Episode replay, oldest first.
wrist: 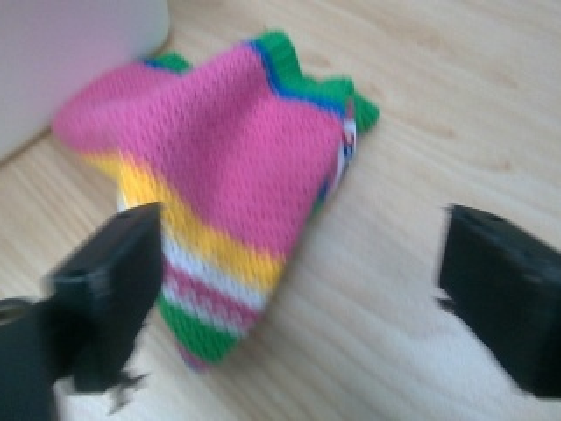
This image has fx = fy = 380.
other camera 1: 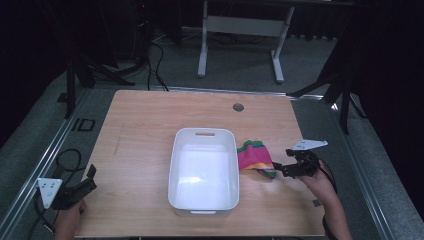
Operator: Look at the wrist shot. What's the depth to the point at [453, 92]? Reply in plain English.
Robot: The depth is 23.1 centimetres.
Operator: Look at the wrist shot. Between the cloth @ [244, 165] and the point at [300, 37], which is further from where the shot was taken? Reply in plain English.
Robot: the point at [300, 37]
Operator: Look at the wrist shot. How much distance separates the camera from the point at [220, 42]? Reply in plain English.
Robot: Approximately 24.4 centimetres.
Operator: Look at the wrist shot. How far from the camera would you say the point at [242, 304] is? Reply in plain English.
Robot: 13.3 centimetres from the camera.
